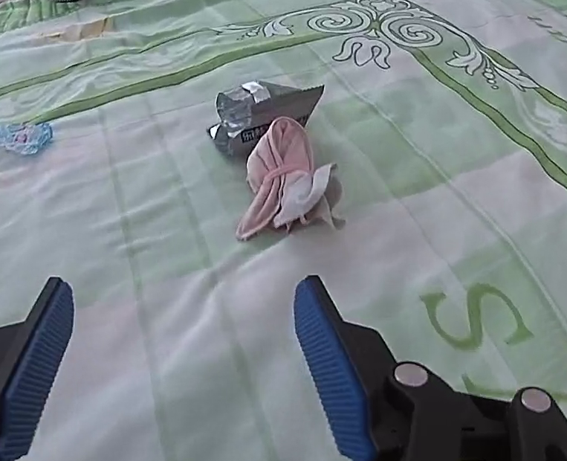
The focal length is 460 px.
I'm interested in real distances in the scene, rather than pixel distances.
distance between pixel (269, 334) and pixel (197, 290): 0.051 m
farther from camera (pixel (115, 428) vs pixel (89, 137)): Pixel (89, 137)
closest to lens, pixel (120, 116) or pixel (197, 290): Pixel (197, 290)
